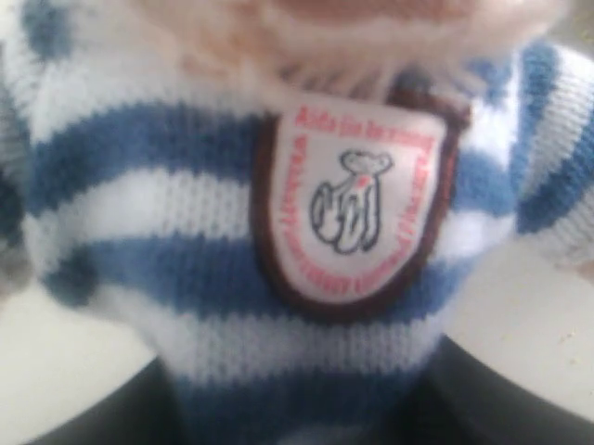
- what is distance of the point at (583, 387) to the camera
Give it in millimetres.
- about 217mm
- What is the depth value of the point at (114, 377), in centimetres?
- about 22.8cm
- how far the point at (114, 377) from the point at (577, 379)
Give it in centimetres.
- about 22.2cm
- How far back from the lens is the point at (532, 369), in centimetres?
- about 21.8cm
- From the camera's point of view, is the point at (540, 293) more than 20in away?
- no
